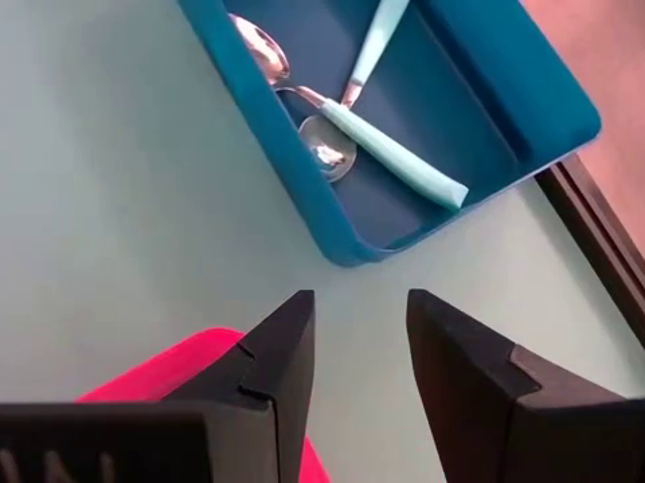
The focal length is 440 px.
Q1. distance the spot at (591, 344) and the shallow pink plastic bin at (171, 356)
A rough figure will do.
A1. about 27 centimetres

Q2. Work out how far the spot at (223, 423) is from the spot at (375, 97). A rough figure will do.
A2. about 30 centimetres

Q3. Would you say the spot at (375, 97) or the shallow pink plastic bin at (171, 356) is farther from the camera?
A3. the spot at (375, 97)

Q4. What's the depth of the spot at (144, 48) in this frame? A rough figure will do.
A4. about 27 centimetres

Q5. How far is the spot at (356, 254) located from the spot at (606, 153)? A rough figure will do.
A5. about 173 centimetres

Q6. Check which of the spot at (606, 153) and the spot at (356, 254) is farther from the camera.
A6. the spot at (606, 153)

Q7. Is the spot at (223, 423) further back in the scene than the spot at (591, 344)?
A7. no

